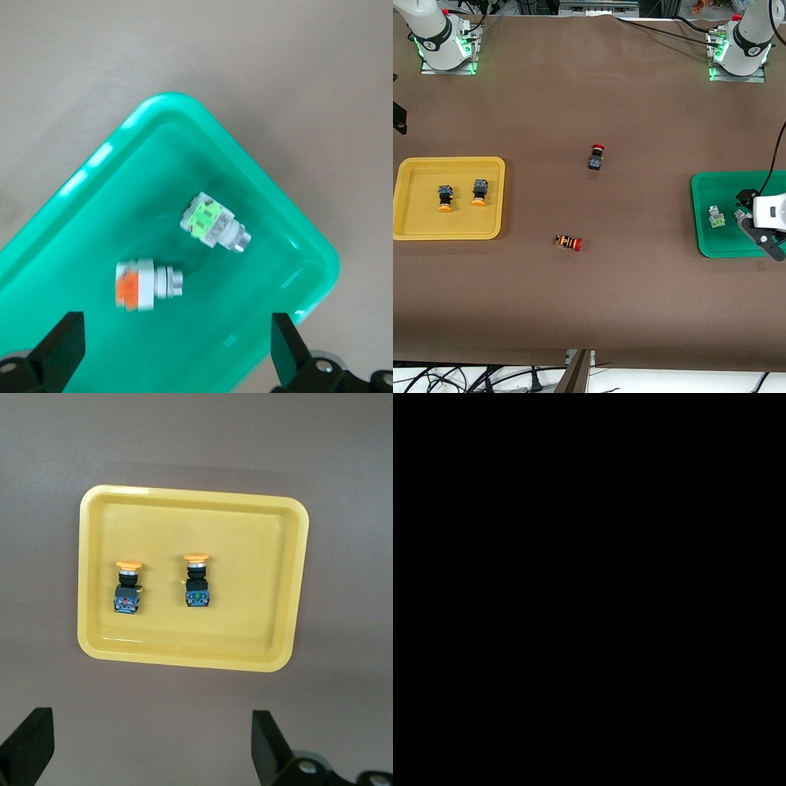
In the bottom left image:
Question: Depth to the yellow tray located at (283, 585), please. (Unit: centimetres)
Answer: 53.3 centimetres

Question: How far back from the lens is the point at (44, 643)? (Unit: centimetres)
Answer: 55.3 centimetres

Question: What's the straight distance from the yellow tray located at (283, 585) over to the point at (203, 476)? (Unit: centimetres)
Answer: 20.6 centimetres

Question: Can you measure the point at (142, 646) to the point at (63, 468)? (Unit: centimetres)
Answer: 30.2 centimetres

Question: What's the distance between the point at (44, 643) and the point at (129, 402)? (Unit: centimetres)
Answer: 40.0 centimetres

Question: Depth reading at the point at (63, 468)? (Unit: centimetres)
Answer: 50.8 centimetres

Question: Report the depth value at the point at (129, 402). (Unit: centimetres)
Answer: 49.5 centimetres

